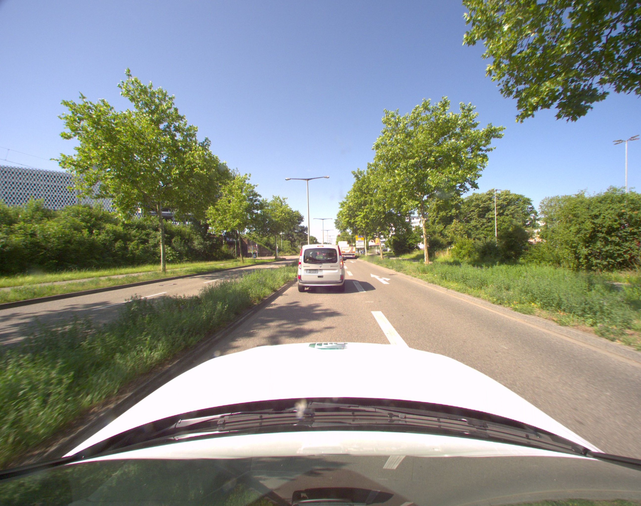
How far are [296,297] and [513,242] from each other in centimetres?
1791

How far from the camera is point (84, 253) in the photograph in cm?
2100

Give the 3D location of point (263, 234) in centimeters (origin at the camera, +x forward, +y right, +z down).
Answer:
(4904, -1245, -356)

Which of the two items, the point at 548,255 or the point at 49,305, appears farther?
the point at 548,255

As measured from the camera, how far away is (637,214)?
34.7 ft

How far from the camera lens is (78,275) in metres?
16.6

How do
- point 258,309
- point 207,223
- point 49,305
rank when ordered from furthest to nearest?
1. point 207,223
2. point 49,305
3. point 258,309

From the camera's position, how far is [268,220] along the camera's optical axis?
47.0m

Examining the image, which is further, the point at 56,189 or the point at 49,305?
the point at 56,189

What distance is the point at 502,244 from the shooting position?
1790 centimetres

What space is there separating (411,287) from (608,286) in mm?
5182

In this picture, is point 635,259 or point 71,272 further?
point 71,272

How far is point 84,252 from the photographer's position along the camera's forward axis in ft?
71.0

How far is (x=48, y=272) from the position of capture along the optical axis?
18.0 metres

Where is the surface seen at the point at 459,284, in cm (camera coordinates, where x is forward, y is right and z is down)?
(871, 488, 118)

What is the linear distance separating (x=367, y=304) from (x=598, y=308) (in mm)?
4383

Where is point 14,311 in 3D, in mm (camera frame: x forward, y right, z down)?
(6717, -8705, 1660)

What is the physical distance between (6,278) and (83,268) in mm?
5794

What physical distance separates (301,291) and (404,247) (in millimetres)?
40766

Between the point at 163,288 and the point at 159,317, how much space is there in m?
8.22

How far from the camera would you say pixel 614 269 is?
37.0ft

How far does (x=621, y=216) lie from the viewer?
10753mm

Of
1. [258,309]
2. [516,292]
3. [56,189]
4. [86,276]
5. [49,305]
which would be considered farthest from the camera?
[56,189]
